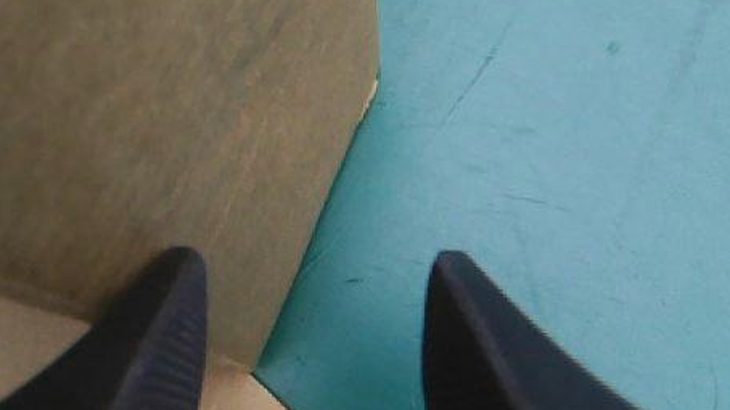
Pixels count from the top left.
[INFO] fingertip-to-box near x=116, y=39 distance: 5.9 centimetres.
